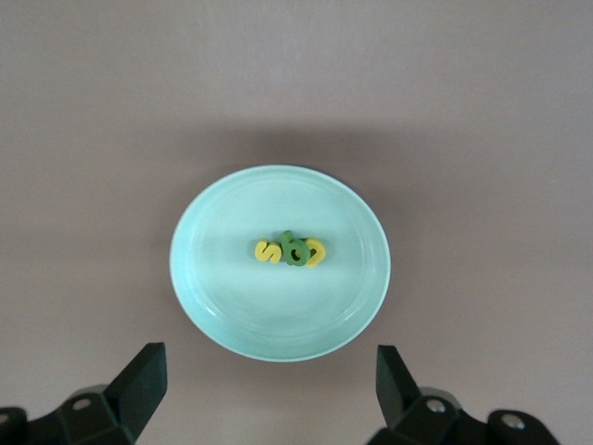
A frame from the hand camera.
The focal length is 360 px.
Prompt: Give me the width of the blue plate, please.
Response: Around 19.8 centimeters

